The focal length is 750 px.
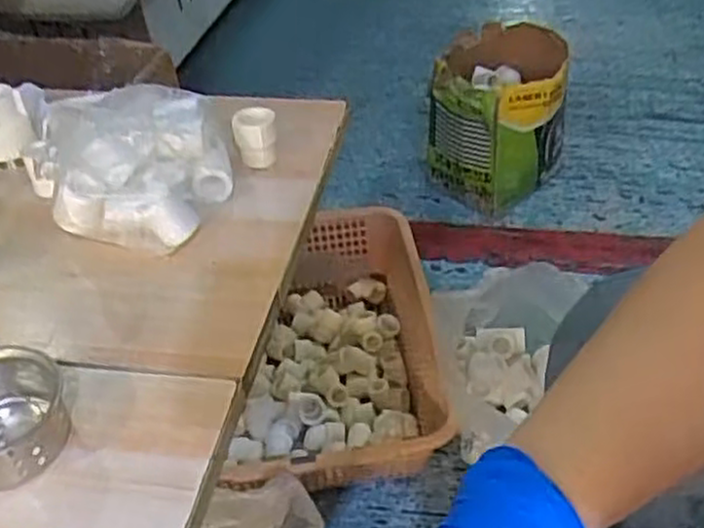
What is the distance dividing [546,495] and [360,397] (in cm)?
72.7

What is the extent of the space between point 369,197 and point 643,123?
567mm

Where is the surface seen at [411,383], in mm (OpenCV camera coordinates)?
(80, 160, 1001)

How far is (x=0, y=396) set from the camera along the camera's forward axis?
0.426m

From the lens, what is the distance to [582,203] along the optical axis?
1.315 meters

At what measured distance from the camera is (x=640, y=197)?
1296 mm

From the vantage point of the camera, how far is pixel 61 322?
0.485 metres

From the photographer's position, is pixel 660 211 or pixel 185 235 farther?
pixel 660 211

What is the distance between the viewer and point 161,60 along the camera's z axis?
3.614ft

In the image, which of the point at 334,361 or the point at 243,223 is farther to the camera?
the point at 334,361

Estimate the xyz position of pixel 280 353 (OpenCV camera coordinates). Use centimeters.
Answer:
(-9.9, 12.5, 105.9)

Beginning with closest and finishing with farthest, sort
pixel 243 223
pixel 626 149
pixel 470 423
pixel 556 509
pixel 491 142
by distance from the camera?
pixel 556 509
pixel 243 223
pixel 470 423
pixel 491 142
pixel 626 149

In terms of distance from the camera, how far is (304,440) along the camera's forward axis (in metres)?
0.929

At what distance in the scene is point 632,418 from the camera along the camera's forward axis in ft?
0.980

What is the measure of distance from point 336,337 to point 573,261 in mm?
420

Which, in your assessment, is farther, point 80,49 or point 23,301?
point 80,49

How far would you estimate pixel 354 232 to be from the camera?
3.735ft

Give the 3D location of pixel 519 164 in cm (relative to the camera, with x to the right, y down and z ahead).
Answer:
(28.0, -16.6, 125.6)

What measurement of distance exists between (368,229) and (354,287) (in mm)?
90

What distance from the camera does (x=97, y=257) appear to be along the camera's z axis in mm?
530

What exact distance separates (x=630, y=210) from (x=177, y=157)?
0.953 meters

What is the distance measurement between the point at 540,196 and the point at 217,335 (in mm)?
965

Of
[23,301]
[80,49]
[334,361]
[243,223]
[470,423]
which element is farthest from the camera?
[80,49]
